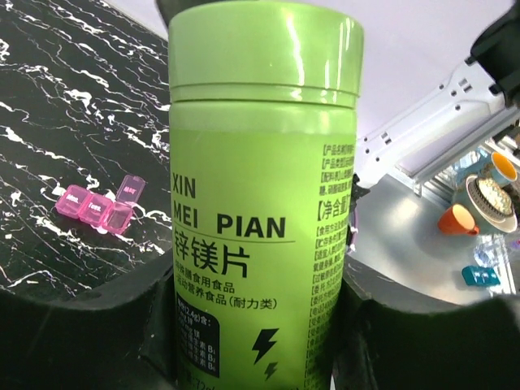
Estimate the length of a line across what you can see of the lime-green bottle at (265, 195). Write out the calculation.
True size ≈ 4.5 cm
Opposite edges: (171, 195), (349, 195)
Size in the image = 349 - 171 = 178 px
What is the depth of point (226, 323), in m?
0.08
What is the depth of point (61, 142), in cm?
46.1
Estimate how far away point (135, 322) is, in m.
0.07
